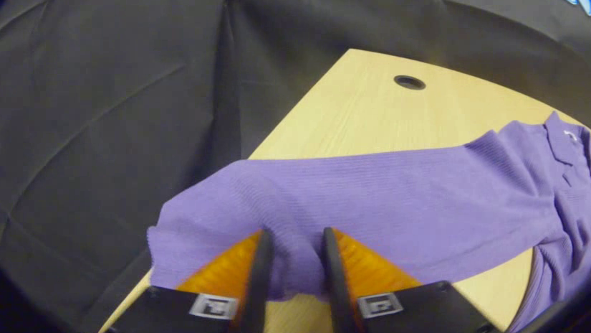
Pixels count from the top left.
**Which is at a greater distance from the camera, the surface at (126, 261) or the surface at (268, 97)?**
The surface at (268, 97)

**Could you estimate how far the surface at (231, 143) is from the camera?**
Approximately 851 millimeters

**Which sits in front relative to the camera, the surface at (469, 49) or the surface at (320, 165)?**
The surface at (320, 165)

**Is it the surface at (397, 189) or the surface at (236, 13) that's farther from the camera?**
The surface at (236, 13)

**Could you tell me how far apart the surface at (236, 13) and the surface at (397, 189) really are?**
Approximately 751 millimeters

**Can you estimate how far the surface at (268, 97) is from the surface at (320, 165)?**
Approximately 642 millimeters

